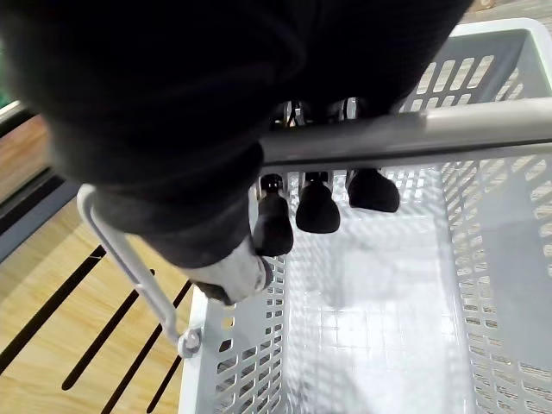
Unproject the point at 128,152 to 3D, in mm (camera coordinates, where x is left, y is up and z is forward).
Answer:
(27, 12, 49)

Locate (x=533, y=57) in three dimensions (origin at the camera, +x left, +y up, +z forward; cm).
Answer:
(-17.7, 10.7, 16.8)

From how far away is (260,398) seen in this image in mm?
260

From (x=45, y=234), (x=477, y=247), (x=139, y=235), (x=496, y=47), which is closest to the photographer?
(x=139, y=235)

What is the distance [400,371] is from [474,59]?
1.011 ft

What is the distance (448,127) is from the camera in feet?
0.228

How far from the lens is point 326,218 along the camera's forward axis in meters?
0.121

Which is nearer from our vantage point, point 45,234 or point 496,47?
point 496,47

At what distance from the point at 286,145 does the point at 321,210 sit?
0.049m

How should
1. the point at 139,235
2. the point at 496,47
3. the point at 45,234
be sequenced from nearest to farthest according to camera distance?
the point at 139,235
the point at 496,47
the point at 45,234

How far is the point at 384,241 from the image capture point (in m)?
0.335

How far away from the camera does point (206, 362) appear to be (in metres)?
0.189

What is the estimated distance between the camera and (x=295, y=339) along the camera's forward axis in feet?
1.087

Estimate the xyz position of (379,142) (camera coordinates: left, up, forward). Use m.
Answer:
(-0.031, 0.021, 0.073)

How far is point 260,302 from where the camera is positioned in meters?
0.274

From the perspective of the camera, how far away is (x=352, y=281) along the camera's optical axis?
33.3 centimetres

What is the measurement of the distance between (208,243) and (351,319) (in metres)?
0.303

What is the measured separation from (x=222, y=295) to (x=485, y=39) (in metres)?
0.245

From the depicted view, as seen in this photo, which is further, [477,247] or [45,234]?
[45,234]

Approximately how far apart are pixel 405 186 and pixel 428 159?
29.0cm

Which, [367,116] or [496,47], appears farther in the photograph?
[496,47]

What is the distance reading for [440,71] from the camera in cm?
20.7

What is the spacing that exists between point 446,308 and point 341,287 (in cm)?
11.7
